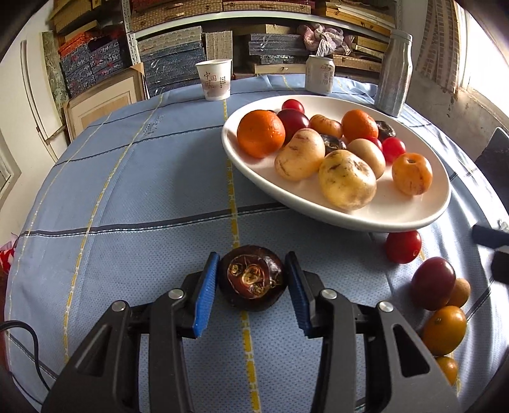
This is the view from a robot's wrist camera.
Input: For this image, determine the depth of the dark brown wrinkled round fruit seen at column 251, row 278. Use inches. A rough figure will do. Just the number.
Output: 4
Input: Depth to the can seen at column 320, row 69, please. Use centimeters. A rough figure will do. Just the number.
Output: 31
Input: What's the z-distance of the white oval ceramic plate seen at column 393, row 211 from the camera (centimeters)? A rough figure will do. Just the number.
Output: 14
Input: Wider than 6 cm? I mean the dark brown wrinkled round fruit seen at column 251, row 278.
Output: no
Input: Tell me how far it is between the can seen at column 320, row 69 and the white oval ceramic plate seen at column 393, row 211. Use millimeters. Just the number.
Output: 344
